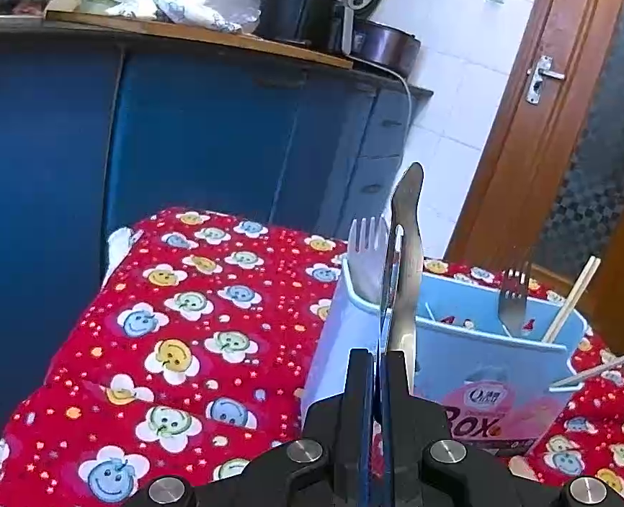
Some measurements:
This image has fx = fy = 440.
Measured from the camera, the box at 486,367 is 244mm away.
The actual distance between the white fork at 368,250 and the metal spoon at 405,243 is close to 134mm.
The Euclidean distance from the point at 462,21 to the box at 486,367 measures 1535mm.
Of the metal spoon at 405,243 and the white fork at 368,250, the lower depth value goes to the metal spoon.
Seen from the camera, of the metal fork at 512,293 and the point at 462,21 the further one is the point at 462,21.
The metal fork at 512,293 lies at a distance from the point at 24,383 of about 733mm.
